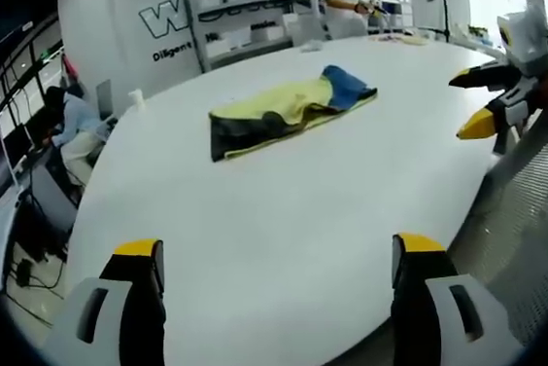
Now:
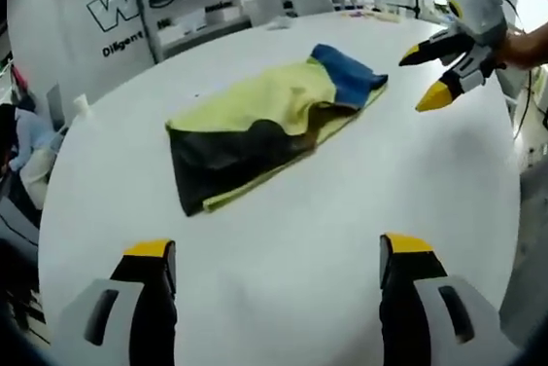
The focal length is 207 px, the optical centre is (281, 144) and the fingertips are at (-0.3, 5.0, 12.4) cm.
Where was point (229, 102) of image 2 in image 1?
[254, 102]
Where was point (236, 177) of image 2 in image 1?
[247, 142]
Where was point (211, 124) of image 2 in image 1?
[239, 114]
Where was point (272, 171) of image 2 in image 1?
[270, 141]
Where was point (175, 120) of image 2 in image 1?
[216, 111]
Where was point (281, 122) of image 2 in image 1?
[283, 114]
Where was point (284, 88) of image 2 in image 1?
[291, 94]
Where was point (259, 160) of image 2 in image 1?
[263, 134]
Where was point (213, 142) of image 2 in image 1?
[238, 123]
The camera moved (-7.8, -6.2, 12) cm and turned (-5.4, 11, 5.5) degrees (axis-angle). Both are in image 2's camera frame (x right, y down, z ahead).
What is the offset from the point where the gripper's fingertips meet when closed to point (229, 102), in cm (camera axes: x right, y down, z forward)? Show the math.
In image 1: (254, 102)
Lens distortion: small
With the camera's turn undone = (254, 102) rotated by (5.4, -11, -5.5) degrees = (206, 84)
Disparity in x = 206 - 229 = -23 px
Pixels from centre = 206 - 281 = -75 px
Depth = (focal length · move right - pixels from centre · move ahead) / disparity = (207 · (-7.8) - (-75) · 12) / (-23) = (-1614.6 - (-900)) / (-23) = -714.6 / (-23) = 31.1 cm
Right of the camera ≈ -8.2 cm
Down from the camera ≈ -6.5 cm
Offset = (right, down, depth) - fingertips = (-8.2, -6.5, 31.1) - (-0.3, 5.0, 12.4) = (-7.9, -11.5, 18.7) cm
Would closing now pinch that exact spot? no
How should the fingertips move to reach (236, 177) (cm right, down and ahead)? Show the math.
In image 1: (247, 142)
Lens distortion: small
With the camera's turn undone = (247, 142) rotated by (5.4, -11, -5.5) degrees = (203, 127)
Disparity in y = 127 - 177 = -50 px
Pixels from centre = 127 - 144 = -17 px
Depth = (focal length · move down - pixels from centre · move ahead) / disparity = (207 · (-6.2) - (-17) · 12) / (-50) = (-1283.4 - (-204)) / (-50) = -1079.4 / (-50) = 21.6 cm
Right of the camera = (x - centre x) · depth / focal length = (236 - 281) · 21.6 / 207 = -4.7 cm
Down from the camera = (y - centre y) · depth / focal length = (177 - 144) · 21.6 / 207 = 3.4 cm
Offset = (right, down, depth) - fingertips = (-4.7, 3.4, 21.6) - (-0.3, 5.0, 12.4) = (-4.4, -1.6, 9.2) cm
Would closing now pinch that exact spot? no
